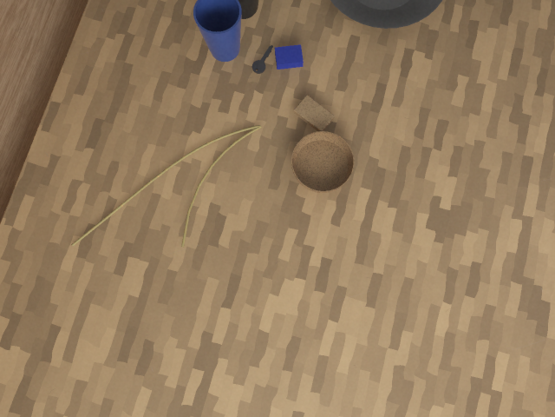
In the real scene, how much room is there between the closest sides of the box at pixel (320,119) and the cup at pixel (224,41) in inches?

5 in

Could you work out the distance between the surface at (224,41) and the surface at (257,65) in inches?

3 in

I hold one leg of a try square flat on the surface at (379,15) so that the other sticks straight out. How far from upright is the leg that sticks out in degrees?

23°

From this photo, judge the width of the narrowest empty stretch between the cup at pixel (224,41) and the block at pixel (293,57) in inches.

2 in

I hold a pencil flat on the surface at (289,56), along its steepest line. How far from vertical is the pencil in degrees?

90°

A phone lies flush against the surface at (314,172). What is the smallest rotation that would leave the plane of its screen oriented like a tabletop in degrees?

0°

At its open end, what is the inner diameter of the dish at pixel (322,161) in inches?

4 in

